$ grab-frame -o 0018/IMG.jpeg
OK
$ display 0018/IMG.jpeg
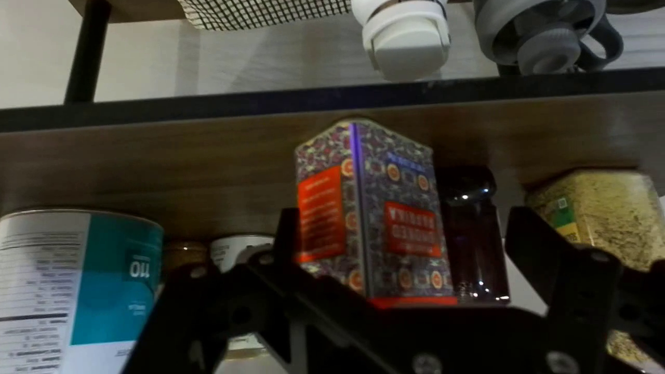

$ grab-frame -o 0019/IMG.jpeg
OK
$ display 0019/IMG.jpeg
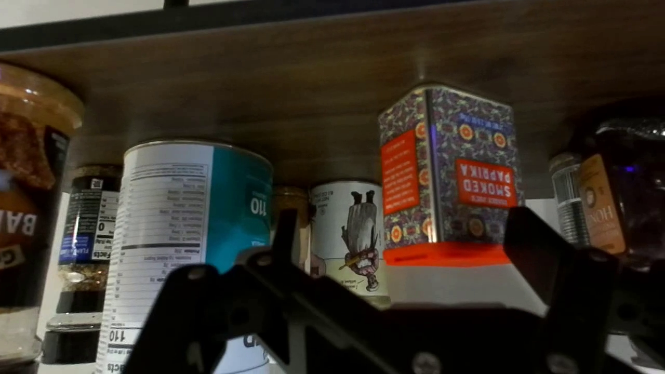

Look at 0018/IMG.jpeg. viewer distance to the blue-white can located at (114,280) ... 23.9 centimetres
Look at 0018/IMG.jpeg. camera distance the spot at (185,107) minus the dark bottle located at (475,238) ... -5.8 centimetres
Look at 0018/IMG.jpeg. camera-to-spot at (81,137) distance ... 16.2 centimetres
